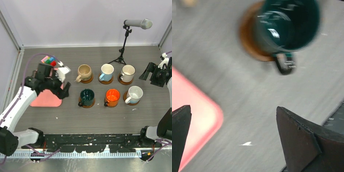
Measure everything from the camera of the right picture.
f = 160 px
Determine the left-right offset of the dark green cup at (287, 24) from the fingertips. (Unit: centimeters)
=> right: 9.5
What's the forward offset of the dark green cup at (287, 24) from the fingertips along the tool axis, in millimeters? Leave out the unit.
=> 186
